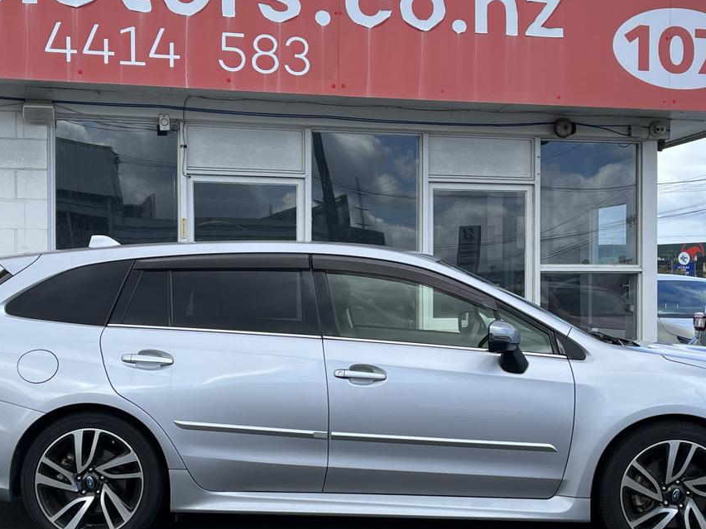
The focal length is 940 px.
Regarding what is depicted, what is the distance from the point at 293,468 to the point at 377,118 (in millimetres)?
4317

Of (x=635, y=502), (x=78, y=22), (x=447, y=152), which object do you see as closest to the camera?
(x=635, y=502)

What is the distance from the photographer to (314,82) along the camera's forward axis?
7.74 m

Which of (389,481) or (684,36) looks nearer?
(389,481)

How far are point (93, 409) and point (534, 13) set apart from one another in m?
5.10

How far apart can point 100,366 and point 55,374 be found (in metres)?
0.24

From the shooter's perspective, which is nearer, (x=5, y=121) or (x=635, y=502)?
(x=635, y=502)

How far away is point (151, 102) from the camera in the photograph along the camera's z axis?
8.09 metres

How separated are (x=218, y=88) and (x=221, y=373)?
3.28 m

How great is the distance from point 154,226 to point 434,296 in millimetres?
3664

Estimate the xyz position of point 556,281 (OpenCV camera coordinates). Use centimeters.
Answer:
(195, 16, 896)

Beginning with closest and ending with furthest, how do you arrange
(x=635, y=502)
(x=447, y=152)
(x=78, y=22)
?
(x=635, y=502)
(x=78, y=22)
(x=447, y=152)

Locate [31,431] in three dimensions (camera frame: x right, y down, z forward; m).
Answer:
(-1.73, 0.90, 5.06)

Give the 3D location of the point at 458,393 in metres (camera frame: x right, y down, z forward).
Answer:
(0.56, 0.68, 4.92)

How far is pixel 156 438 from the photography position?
502 centimetres

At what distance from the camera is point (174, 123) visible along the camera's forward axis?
26.9ft

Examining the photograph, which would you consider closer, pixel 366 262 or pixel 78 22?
pixel 366 262

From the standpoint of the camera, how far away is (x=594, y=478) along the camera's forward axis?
16.2ft

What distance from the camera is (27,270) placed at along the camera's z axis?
17.7 ft

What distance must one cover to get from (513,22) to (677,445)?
437 cm

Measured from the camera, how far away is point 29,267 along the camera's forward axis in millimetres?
5395

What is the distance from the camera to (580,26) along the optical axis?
812 centimetres

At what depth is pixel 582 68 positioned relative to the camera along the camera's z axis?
26.7 feet
